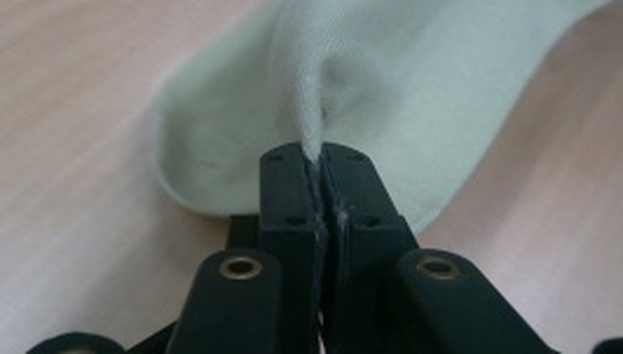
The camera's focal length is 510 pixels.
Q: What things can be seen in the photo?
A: A black gripper, a pale green cloth and a light wooden surface can be seen.
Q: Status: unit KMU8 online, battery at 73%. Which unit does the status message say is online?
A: The unit online is KMU8.
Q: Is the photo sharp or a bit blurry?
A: A bit blurry
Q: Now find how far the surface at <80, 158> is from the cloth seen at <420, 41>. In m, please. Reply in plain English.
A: The segment joining the cloth seen at <420, 41> and the surface at <80, 158> has a length of 0.131 m.
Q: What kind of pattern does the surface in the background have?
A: Faint wood grain
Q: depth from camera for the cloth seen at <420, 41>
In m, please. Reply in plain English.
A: Relative to the camera, the cloth seen at <420, 41> sits at a depth of 0.135 m.
